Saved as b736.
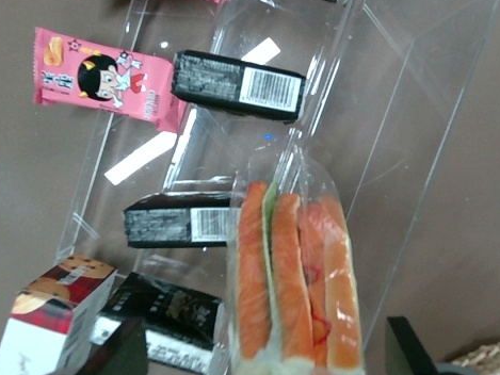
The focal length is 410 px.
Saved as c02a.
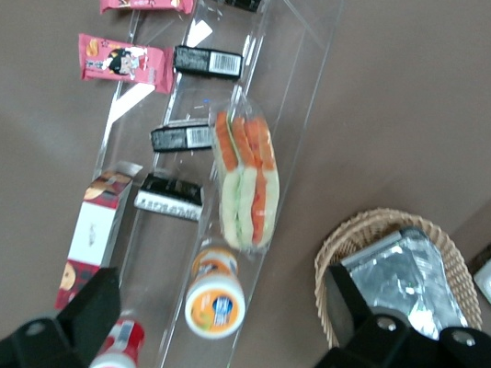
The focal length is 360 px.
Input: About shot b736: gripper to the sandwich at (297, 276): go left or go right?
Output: right
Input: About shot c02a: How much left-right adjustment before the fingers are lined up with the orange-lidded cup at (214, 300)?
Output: 2.2 cm left
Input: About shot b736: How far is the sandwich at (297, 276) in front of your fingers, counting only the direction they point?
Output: 0.9 cm
